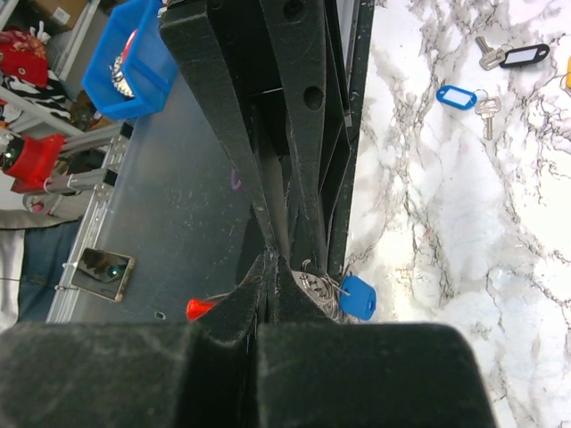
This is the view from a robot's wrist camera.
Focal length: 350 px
A straight line from the point at <445, 72> to the black-tagged key at pixel <526, 55> would be 3 in long.
Depth-wise, of the black-tagged key at pixel <526, 55> and the point at <80, 261>, the nearer is the black-tagged key at pixel <526, 55>.
Checking the point at <125, 253> against the point at <381, 251>, the farther from the camera turns out to be the point at <125, 253>.
Looking through the camera, the blue-tagged key at pixel <357, 297> is about 15 in away.
Seen from the camera, the point at <492, 35> lies at a depth of 16 in.
In the depth comparison of the point at <459, 242> and the point at <106, 248>, the closer one is the point at <459, 242>.
